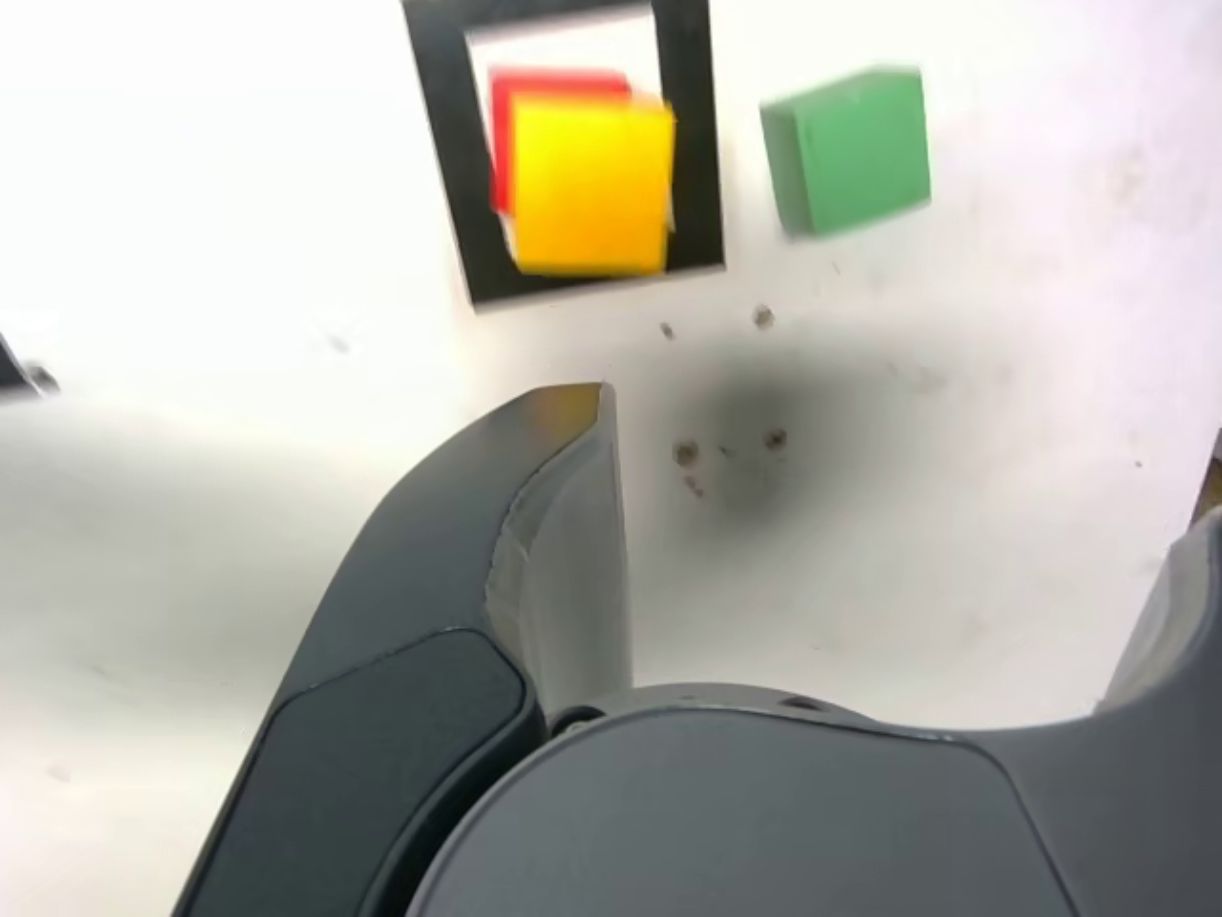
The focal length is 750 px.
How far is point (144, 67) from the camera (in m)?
0.233
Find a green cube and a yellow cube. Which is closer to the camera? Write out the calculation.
Green cube: pixel (846, 142), depth ≈ 22.8 cm
Yellow cube: pixel (592, 157), depth ≈ 18.4 cm
Comparison: 18.4 < 22.8
Closer: yellow cube
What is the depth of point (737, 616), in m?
0.369
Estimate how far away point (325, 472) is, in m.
0.308
